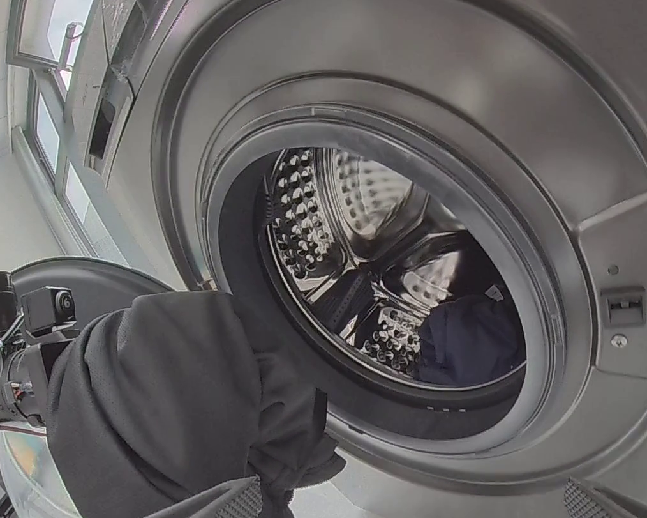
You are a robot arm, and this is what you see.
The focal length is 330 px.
- Estimate the camera's range to pixel (499, 479). Give it in inches.
- 9.5 in
- For pixel (218, 86) and pixel (269, 28), whose distance to the camera is larger?
- pixel (218, 86)
- What is the range offset of pixel (444, 73) behind pixel (610, 178), in inches?
- 1.1 in
- What is the depth value of pixel (135, 198), in inches?
- 14.6 in
- I need the actual distance from pixel (499, 479) to pixel (218, 86), not the on-screen one. Give it in inches.
- 15.9 in
